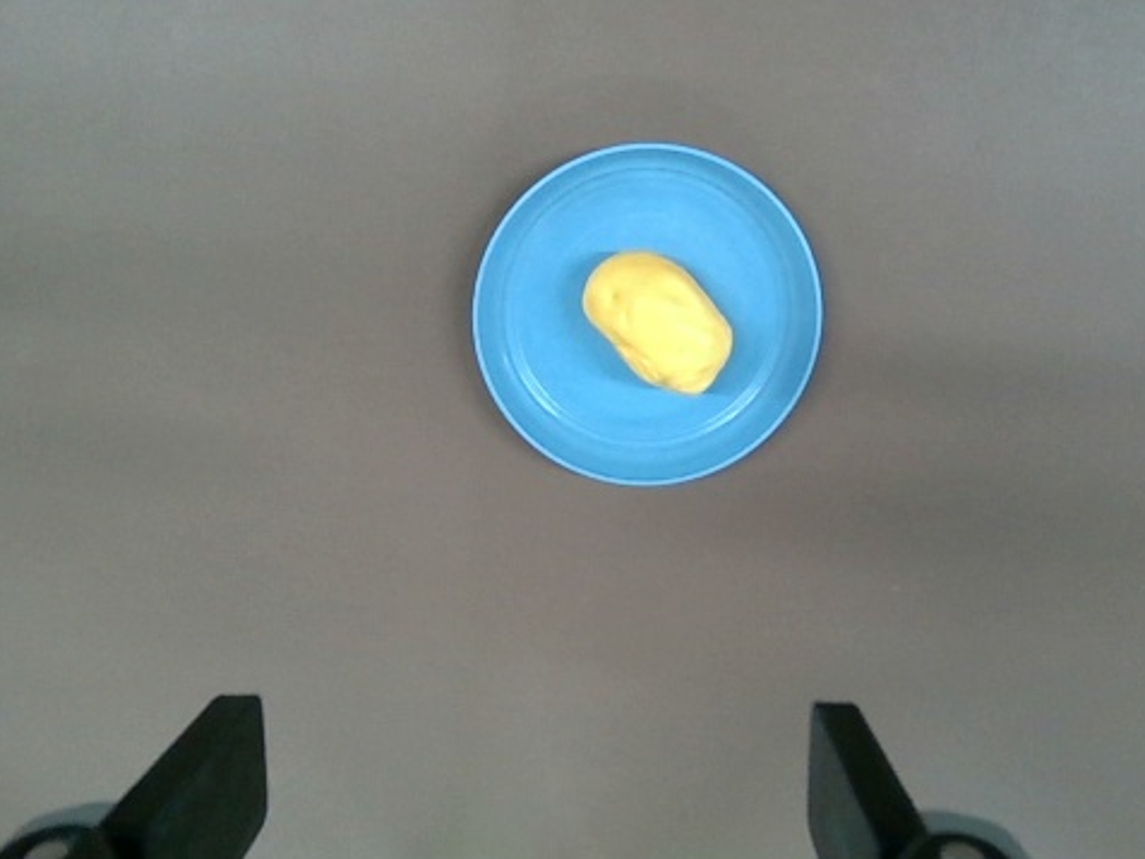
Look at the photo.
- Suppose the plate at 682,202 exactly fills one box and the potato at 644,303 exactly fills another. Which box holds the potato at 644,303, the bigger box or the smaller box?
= the smaller box
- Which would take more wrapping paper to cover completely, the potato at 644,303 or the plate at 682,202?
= the plate
